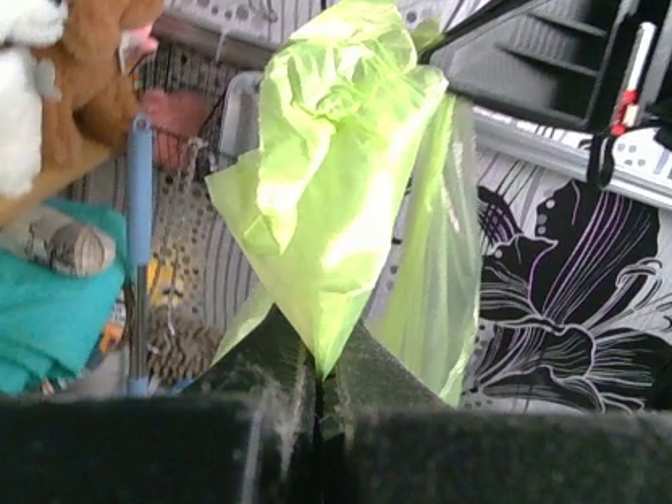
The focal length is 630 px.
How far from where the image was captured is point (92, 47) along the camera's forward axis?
1.664 feet

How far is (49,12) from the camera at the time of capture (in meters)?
0.443

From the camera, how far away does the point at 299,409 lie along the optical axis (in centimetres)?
7.5

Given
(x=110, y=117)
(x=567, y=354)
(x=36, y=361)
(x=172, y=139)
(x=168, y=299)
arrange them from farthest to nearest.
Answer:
(x=168, y=299) > (x=567, y=354) > (x=172, y=139) > (x=110, y=117) > (x=36, y=361)

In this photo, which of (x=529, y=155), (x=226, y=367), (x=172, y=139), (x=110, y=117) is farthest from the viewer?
(x=529, y=155)

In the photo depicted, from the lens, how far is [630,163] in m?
0.757

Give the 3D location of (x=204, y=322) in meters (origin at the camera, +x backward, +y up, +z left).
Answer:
(-1.012, -0.112, 0.212)

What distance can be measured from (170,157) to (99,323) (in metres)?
0.219

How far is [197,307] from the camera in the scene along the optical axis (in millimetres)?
1003

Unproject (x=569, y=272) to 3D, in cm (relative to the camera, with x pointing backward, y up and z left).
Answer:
(-84.5, -2.6, -31.2)

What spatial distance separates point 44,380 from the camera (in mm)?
549

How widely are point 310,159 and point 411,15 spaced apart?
2.309 feet

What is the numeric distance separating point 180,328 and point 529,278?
0.537 meters

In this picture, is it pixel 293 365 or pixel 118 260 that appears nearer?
pixel 293 365

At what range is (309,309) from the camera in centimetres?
10.3

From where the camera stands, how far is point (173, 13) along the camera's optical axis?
32.00 inches

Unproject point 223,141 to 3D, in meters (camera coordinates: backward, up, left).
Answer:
(-0.709, 0.127, 0.128)

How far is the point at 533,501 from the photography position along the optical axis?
0.032 m

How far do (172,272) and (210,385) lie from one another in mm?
933

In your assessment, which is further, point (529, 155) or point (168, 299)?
point (168, 299)

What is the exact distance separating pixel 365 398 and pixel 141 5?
554mm

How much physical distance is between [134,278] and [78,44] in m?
0.252

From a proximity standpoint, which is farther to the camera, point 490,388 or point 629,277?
point 490,388
